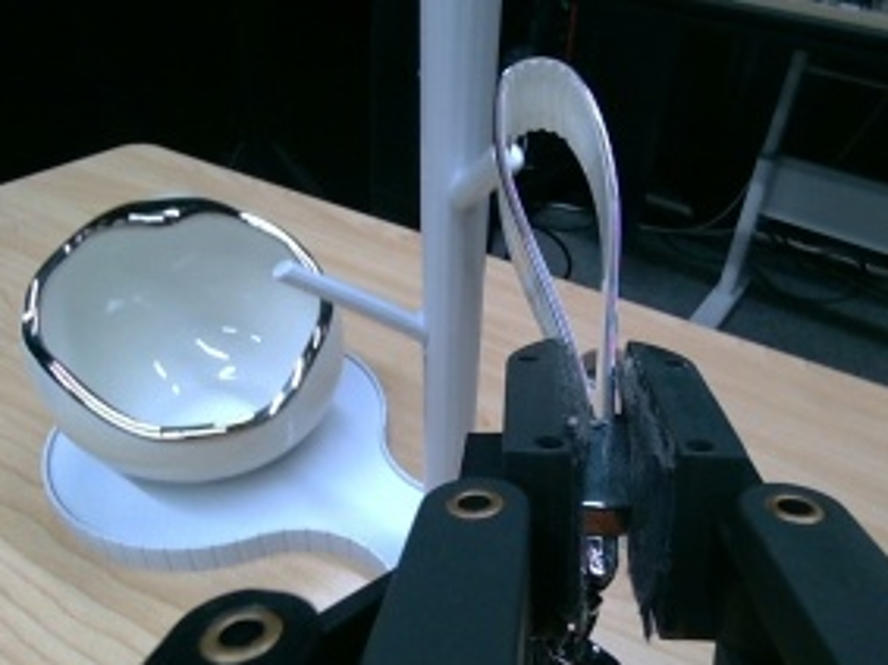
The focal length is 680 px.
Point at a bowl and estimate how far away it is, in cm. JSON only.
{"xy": [186, 356], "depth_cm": 35.5}
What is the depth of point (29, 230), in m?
0.527
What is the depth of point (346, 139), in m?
1.768
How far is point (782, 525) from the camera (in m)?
0.069
